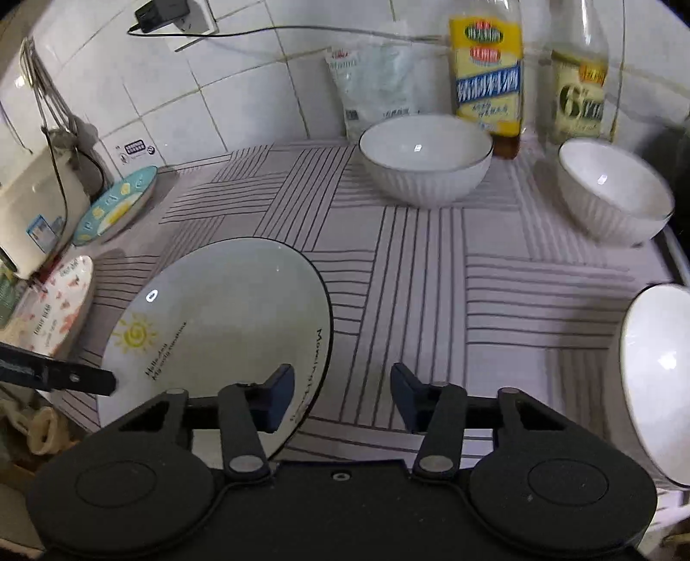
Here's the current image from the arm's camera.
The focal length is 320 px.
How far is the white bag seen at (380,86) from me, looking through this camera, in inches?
From the viewpoint of this photo, the white bag seen at (380,86) is 12.6 in away.
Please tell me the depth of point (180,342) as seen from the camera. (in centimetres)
Point (180,342) sits 25.8 cm from the camera.
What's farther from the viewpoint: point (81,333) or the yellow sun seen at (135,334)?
Of point (81,333) and the yellow sun seen at (135,334), the one with the larger depth is point (81,333).
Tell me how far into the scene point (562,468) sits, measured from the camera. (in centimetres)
In camera coordinates, point (562,468) has a depth of 4.6 cm.
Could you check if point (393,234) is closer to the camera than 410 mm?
Yes
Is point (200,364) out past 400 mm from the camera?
No
